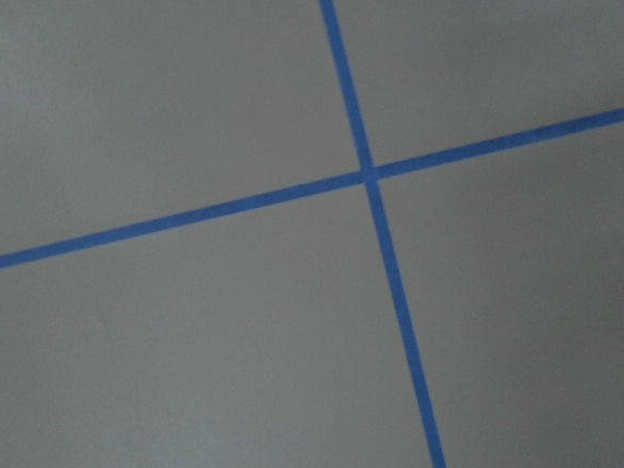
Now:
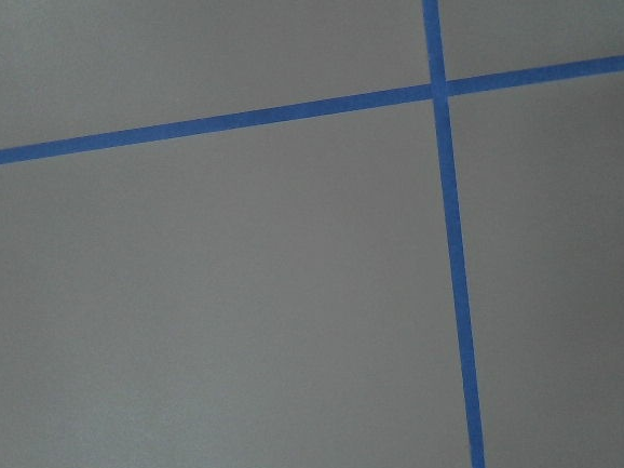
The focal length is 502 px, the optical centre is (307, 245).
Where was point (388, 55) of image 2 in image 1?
[320, 149]
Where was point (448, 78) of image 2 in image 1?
[376, 164]
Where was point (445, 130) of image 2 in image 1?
[378, 209]
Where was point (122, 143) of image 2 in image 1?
[95, 244]
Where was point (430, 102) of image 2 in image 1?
[362, 185]
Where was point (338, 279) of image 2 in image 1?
[296, 349]
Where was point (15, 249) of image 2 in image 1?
[8, 344]
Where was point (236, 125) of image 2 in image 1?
[194, 220]
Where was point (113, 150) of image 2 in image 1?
[88, 251]
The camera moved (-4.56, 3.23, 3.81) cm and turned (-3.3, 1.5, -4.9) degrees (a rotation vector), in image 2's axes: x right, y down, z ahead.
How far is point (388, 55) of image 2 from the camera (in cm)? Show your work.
Same point in image 1: (320, 149)
Lens distortion: small
Without the rotation = (320, 149) rotated by (3.3, -1.5, 4.9) degrees = (316, 120)
Disparity in x = 316 - 388 = -72 px
Pixels from centre = 316 - 307 = 9 px
Depth = (focal length * move right - pixels from centre * move ahead) / disparity = (502 * (-4.56) - 9 * 3.81) / (-72) = (-2289.12 - 34.29) / (-72) = -2323.41 / (-72) = 32.3 cm
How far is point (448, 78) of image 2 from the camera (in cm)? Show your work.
Same point in image 1: (376, 164)
Lens distortion: small
Without the rotation = (376, 164) rotated by (3.3, -1.5, 4.9) degrees = (371, 140)
Disparity in x = 371 - 448 = -77 px
Pixels from centre = 371 - 307 = 64 px
Depth = (focal length * move right - pixels from centre * move ahead) / disparity = (502 * (-4.56) - 64 * 3.81) / (-77) = (-2289.12 - 243.84) / (-77) = -2532.96 / (-77) = 32.9 cm
